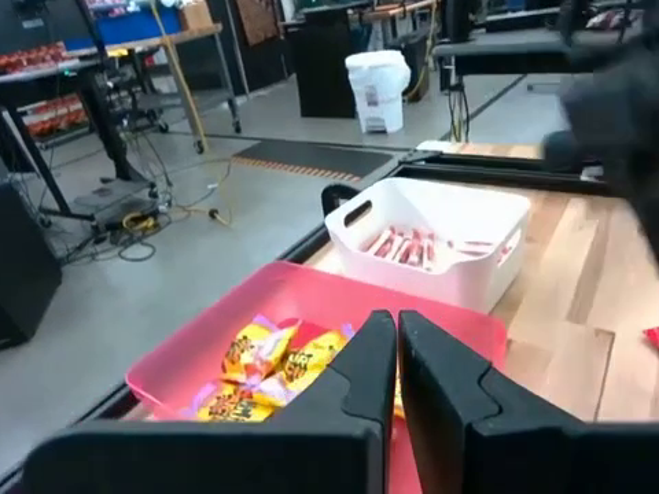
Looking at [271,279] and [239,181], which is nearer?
[271,279]

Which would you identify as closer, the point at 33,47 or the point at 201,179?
the point at 33,47

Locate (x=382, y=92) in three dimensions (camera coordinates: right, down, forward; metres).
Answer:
(0.441, -1.279, 3.673)

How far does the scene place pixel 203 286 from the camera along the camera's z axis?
2.281m

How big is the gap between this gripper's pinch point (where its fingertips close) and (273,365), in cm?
29.5

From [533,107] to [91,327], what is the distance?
353.4 cm

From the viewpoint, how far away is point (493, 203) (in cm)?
48.4

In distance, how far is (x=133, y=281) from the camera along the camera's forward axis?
2.444 metres

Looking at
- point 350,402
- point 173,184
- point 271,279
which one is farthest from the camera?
point 173,184

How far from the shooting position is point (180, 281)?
2351 mm

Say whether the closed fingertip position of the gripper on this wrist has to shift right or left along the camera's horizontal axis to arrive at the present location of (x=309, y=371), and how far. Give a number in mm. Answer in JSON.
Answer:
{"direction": "left", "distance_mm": 33}

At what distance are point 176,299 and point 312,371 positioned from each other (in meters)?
1.978

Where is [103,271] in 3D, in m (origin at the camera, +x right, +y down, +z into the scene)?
(-1.292, 0.139, 2.617)

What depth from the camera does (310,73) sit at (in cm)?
439.1

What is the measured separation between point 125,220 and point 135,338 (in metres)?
1.347

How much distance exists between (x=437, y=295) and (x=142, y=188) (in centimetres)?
338.0

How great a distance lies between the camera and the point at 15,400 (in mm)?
1791

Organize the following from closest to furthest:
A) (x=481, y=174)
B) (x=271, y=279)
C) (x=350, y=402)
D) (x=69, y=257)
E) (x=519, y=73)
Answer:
(x=350, y=402), (x=271, y=279), (x=481, y=174), (x=519, y=73), (x=69, y=257)

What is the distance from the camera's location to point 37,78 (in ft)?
9.320

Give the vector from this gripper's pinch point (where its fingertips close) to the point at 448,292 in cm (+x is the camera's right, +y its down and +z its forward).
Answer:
(9.5, 2.3, 30.2)

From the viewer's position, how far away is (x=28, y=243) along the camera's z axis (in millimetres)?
2353

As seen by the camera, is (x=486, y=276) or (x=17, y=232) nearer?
(x=486, y=276)

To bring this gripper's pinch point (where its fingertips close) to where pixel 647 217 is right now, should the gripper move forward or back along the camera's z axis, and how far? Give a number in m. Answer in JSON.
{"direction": "forward", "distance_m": 0.145}

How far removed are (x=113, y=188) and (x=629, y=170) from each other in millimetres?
3729

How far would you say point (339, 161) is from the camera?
3478 mm

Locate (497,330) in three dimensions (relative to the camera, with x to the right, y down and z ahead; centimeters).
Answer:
(12.7, 6.3, 32.7)

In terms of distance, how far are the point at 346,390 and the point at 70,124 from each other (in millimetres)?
6008
